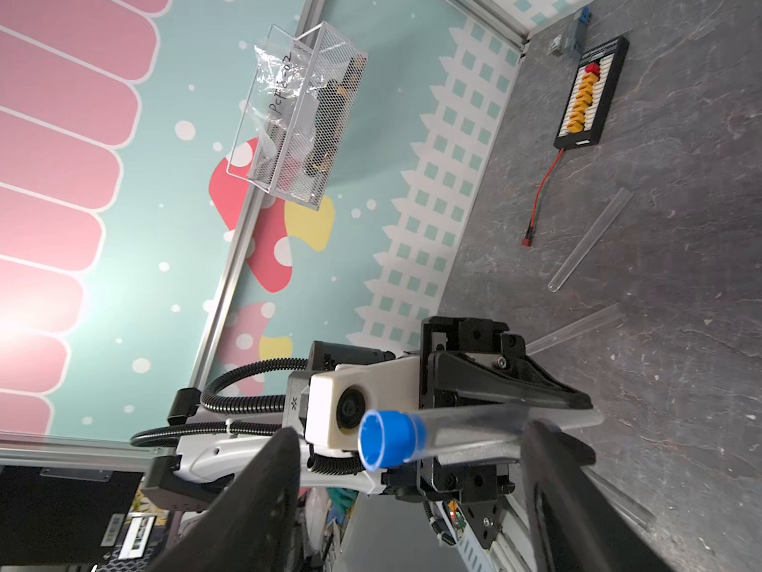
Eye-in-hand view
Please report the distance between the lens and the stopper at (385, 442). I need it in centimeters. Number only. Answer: 10.8
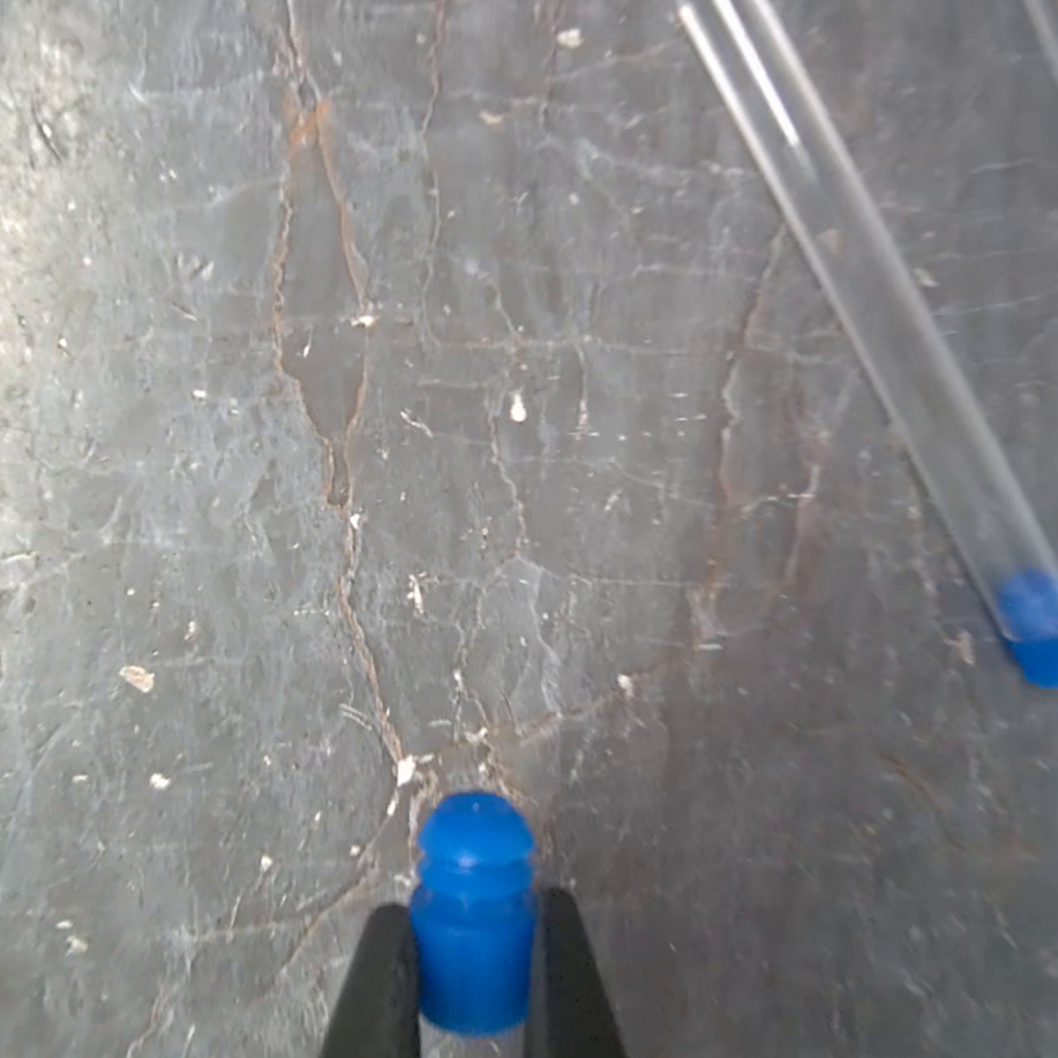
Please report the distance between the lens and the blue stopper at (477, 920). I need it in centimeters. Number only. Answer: 9.2
